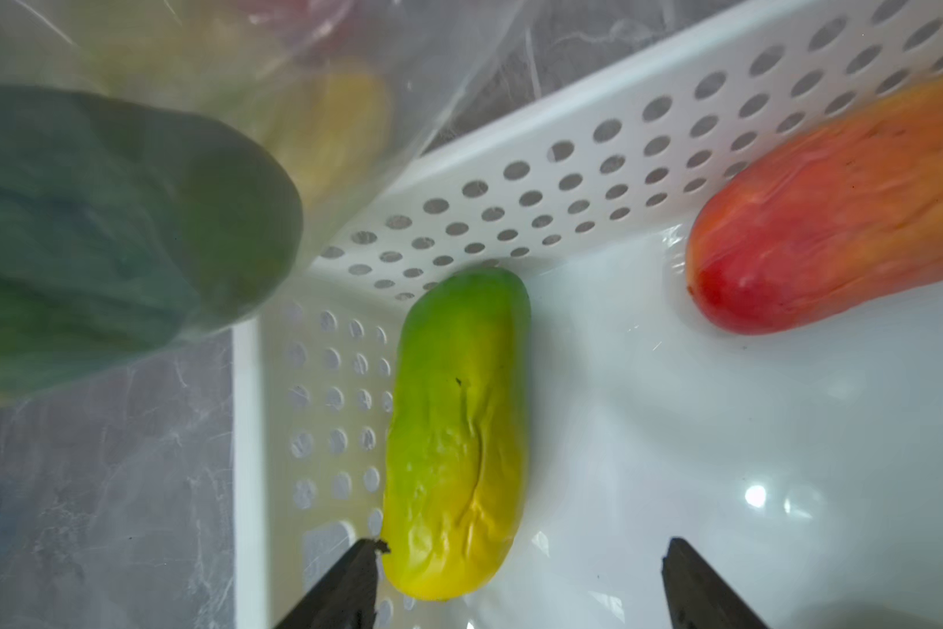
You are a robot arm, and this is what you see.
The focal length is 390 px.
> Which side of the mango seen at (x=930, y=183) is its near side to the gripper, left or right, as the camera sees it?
left
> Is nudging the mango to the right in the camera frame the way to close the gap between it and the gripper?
no
